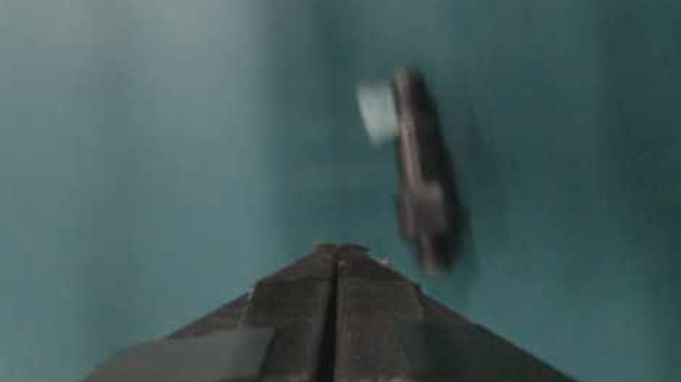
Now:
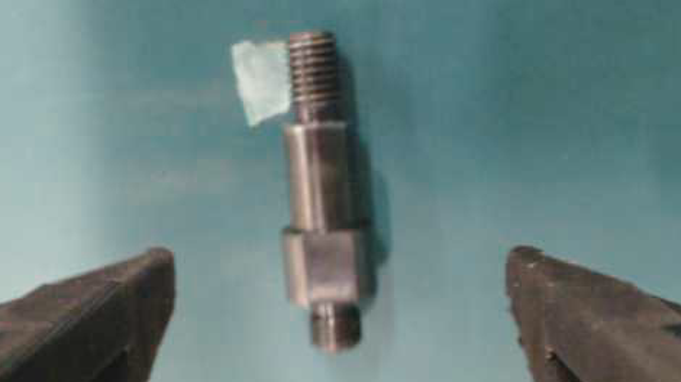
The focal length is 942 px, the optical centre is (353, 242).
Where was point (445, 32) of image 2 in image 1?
[493, 72]
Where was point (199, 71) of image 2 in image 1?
[338, 109]
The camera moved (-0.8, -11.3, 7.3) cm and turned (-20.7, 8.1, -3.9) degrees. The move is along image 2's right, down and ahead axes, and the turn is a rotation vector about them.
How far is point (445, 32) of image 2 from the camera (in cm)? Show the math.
Match in image 1: (493, 72)
Lens distortion: small
With the camera's turn undone = (493, 72) rotated by (20.7, -8.1, 3.9) degrees = (393, -310)
Disparity in y = -310 - 32 = -342 px
Pixels from centre = -310 - 242 = -552 px
Depth = (focal length * move down - pixels from centre * move ahead) / disparity = (942 * (-11.3) - (-552) * 7.3) / (-342) = (-10644.6 - (-4029.6)) / (-342) = -6615 / (-342) = 19.3 cm
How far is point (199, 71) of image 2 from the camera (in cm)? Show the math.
Match in image 1: (338, 109)
Lens distortion: small
With the camera's turn undone = (338, 109) rotated by (20.7, -8.1, 3.9) degrees = (215, -285)
Disparity in y = -285 - 71 = -356 px
Pixels from centre = -285 - 242 = -527 px
Depth = (focal length * move down - pixels from centre * move ahead) / disparity = (942 * (-11.3) - (-527) * 7.3) / (-356) = (-10644.6 - (-3847.1)) / (-356) = -6797.5 / (-356) = 19.1 cm
